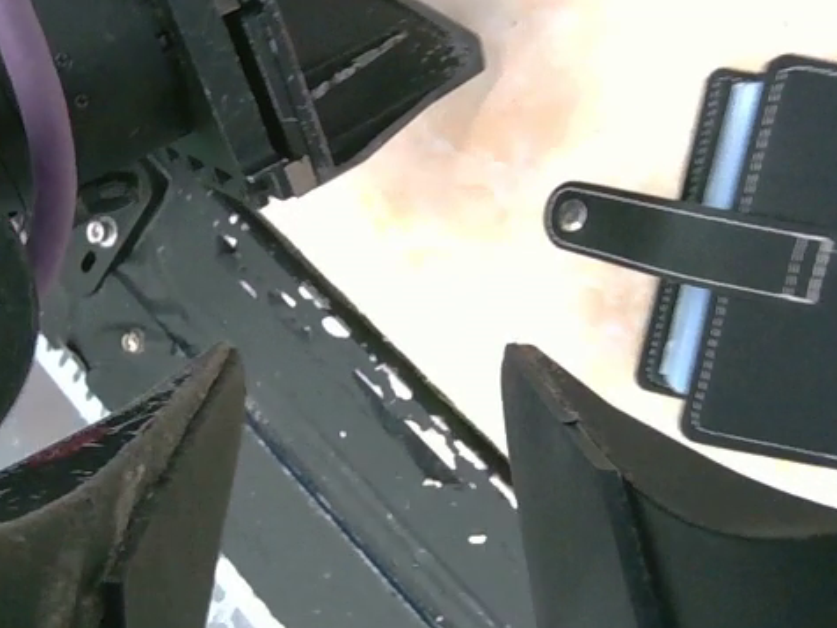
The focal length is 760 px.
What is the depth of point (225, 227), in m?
0.32
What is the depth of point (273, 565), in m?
0.31
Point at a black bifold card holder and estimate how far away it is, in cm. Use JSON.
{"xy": [813, 247], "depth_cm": 21.5}
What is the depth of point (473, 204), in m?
0.28
